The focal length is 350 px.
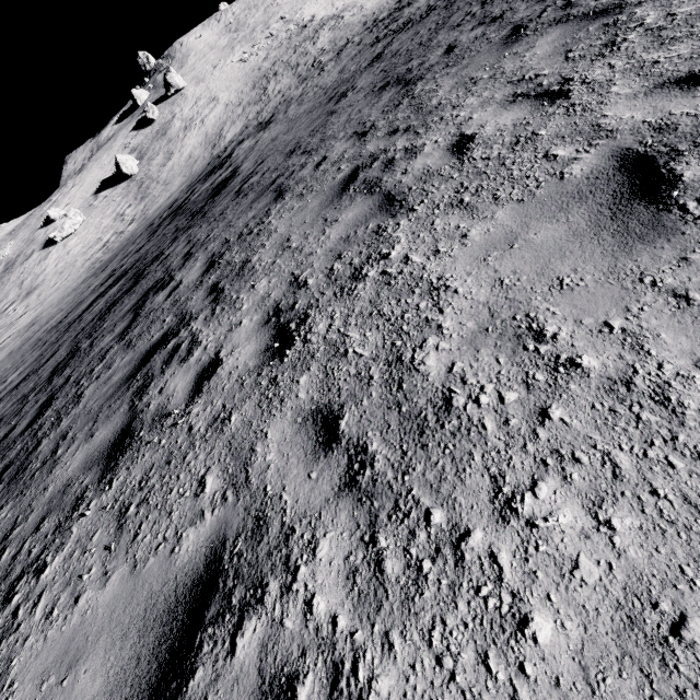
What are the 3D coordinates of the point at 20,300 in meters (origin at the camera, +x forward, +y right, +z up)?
(29.58, -27.87, 4.21)

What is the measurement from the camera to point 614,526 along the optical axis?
4.53 feet

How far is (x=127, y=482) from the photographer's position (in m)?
3.20

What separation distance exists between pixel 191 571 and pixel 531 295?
278 cm

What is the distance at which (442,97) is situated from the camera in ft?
19.5

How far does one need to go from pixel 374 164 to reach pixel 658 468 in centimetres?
538

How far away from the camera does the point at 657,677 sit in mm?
1107

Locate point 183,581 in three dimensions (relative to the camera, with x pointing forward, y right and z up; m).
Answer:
(2.17, -1.04, -1.44)

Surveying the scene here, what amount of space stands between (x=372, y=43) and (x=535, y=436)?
24.7m

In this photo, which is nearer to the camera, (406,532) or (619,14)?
(406,532)

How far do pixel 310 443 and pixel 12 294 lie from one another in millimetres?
41963

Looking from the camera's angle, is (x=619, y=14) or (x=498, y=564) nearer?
(x=498, y=564)

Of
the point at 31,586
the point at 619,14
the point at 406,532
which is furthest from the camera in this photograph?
the point at 619,14

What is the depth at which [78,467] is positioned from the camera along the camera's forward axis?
3.90 meters

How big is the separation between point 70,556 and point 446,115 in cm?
689

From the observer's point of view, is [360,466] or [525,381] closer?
[525,381]

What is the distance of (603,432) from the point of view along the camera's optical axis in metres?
1.60

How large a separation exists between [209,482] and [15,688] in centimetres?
167

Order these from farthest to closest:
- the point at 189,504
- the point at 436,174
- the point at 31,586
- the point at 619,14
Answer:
the point at 619,14, the point at 436,174, the point at 31,586, the point at 189,504

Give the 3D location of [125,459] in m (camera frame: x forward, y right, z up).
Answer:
(3.49, -2.24, -1.10)

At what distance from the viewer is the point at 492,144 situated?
3922mm

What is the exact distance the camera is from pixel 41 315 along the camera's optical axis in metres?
22.7

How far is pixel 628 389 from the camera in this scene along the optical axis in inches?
65.5
